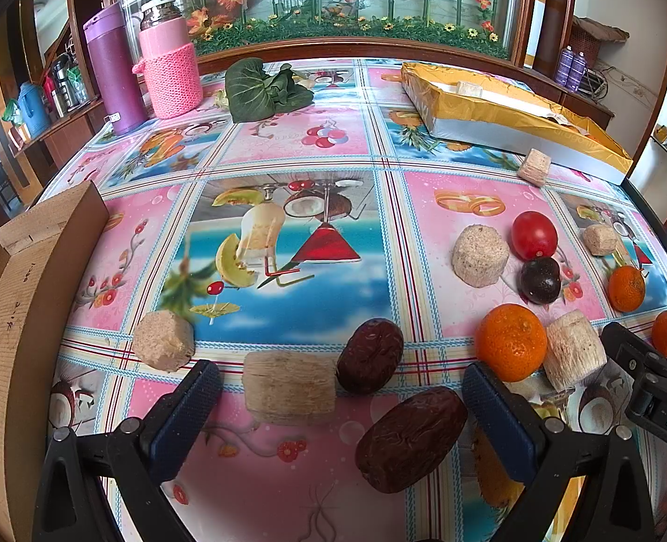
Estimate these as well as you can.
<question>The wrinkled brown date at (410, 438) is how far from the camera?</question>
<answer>0.076 m.</answer>
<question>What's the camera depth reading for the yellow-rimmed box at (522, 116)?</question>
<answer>0.188 m.</answer>
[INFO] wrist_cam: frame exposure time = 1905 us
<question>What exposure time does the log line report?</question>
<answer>The log line reports an exposure time of 1905 us.</answer>
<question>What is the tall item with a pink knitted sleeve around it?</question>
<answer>It is a pink bottle or flask.</answer>
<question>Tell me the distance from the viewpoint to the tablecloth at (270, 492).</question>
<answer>0.082 m.</answer>
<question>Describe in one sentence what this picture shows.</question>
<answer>A black gripper reaches over a table with a colourful patterned cover, where fruits, pale chunky pieces, bottles and boxes are laid out.</answer>
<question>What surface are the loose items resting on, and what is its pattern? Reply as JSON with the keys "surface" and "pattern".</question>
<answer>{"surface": "table with a tablecloth", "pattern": "colourful squares with drinks, fruit and flowers"}</answer>
